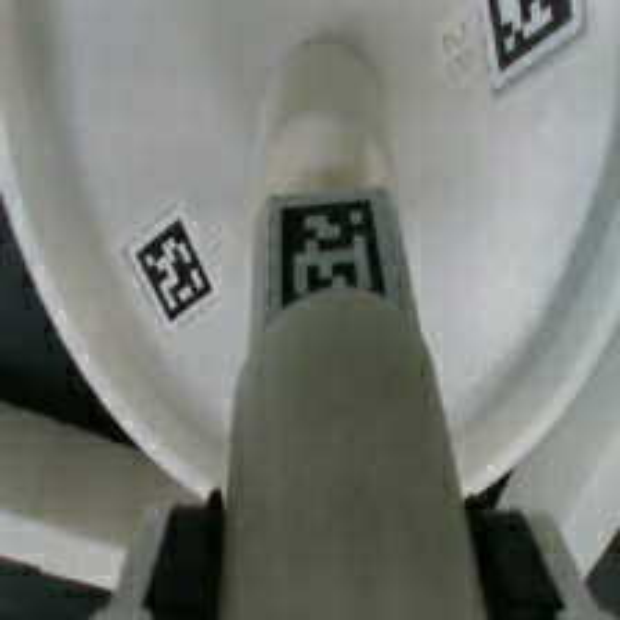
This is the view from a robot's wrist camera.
Q: Which is nearer in depth, pixel (175, 527) or pixel (23, 568)?
A: pixel (175, 527)
Q: Which is nearer in depth, pixel (272, 73) or pixel (117, 300)?
A: pixel (272, 73)
Q: Which is nearer in depth, pixel (505, 554) or pixel (95, 131)?
A: pixel (505, 554)
Q: What is the depth value of pixel (170, 106) (centimeters)? Digits only.
A: 13.8
Q: What's the straight distance from pixel (117, 300) over to pixel (505, 554) (centimeters)? Digits only.
A: 14.0
Q: how far away is pixel (95, 131) from pixel (23, 568)
(in centimeters) Digits only.
A: 17.8
